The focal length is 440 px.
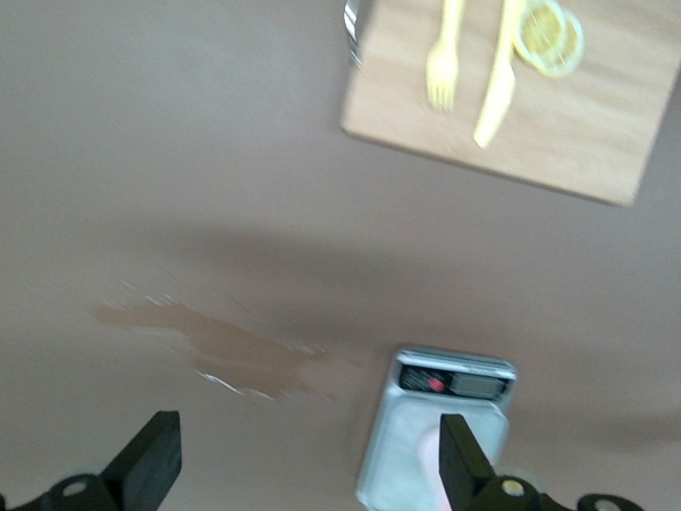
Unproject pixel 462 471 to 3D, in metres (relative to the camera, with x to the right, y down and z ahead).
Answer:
(0.034, 0.060, 0.121)

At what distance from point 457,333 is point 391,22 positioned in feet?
1.076

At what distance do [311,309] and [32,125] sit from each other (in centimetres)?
30.6

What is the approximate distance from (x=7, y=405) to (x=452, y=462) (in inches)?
18.99

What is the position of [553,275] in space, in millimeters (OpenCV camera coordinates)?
(243, 23, 500)

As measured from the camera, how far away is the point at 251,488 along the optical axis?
0.500 meters

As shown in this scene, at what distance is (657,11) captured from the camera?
1.441ft

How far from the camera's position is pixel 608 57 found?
442 mm

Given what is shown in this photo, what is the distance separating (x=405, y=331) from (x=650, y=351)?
0.326 metres

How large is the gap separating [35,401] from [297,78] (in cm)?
41.2

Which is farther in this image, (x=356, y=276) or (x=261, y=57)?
(x=356, y=276)

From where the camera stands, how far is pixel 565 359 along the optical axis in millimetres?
529

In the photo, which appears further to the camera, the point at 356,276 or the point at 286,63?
the point at 356,276

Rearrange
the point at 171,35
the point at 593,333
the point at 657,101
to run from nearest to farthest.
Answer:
the point at 171,35 < the point at 657,101 < the point at 593,333

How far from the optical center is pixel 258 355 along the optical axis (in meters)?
0.465

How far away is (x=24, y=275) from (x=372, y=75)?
0.378 metres

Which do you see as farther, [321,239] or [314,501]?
[314,501]

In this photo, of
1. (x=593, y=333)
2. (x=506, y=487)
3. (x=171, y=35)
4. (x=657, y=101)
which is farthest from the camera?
(x=593, y=333)

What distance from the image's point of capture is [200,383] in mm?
462

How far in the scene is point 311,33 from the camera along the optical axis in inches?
15.83

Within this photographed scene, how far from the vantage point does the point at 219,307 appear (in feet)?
1.465

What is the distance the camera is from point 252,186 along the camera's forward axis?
425 millimetres

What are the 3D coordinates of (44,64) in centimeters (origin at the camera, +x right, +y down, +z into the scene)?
(-25.4, -16.4, 37.4)
